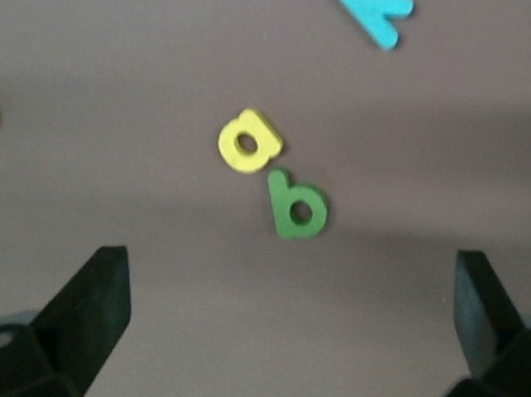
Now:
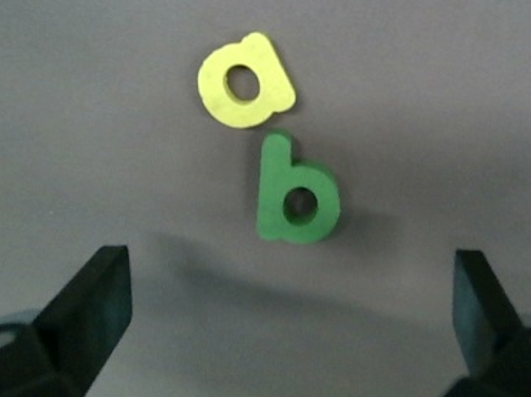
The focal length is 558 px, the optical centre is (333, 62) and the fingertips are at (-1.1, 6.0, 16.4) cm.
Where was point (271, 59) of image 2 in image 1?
[260, 124]
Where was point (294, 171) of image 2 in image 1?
[291, 191]
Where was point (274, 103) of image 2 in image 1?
[269, 151]
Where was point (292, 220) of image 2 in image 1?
[297, 223]
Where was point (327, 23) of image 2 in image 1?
[291, 92]
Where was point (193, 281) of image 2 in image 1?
[245, 275]
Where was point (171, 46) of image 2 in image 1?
[198, 128]
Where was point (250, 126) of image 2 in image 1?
[257, 169]
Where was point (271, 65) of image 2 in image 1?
[261, 128]
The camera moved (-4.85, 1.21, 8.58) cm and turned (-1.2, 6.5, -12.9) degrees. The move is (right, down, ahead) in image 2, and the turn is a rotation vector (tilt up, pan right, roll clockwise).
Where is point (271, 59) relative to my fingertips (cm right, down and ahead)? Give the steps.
In image 1: (260, 124)
Lens distortion: small
With the camera's turn undone = (260, 124) rotated by (1.2, -6.5, 12.9) degrees = (184, 88)
Shift in x = 184 - 271 = -87 px
Pixels from centre = 184 - 333 = -149 px
Depth = (focal length * move right - pixels from centre * move ahead) / shift = (558 * (-4.85) - (-149) * 8.58) / (-87) = (-2706.3 - (-1278.42)) / (-87) = -1427.88 / (-87) = 16.4 cm
Right of the camera = (x - centre x) * depth / focal length = (271 - 333) * 16.4 / 558 = -1.8 cm
Down from the camera = (y - centre y) * depth / focal length = (59 - 62) * 16.4 / 558 = -0.1 cm
Offset = (right, down, depth) - fingertips = (-1.8, -0.1, 16.4) - (-1.1, 6.0, 16.4) = (-0.7, -6.1, 0.0) cm
Between the fingers? no
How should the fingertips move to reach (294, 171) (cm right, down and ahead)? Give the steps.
In image 1: (291, 191)
Lens distortion: small
With the camera's turn undone = (291, 191) rotated by (1.2, -6.5, 12.9) degrees = (200, 161)
Shift in x = 200 - 294 = -94 px
Pixels from centre = 200 - 333 = -133 px
Depth = (focal length * move right - pixels from centre * move ahead) / shift = (558 * (-4.85) - (-133) * 8.58) / (-94) = (-2706.3 - (-1141.14)) / (-94) = -1565.16 / (-94) = 16.7 cm
Right of the camera = (x - centre x) * depth / focal length = (294 - 333) * 16.7 / 558 = -1.2 cm
Down from the camera = (y - centre y) * depth / focal length = (171 - 62) * 16.7 / 558 = 3.3 cm
Offset = (right, down, depth) - fingertips = (-1.2, 3.3, 16.7) - (-1.1, 6.0, 16.4) = (-0.1, -2.7, 0.3) cm
Between the fingers? no
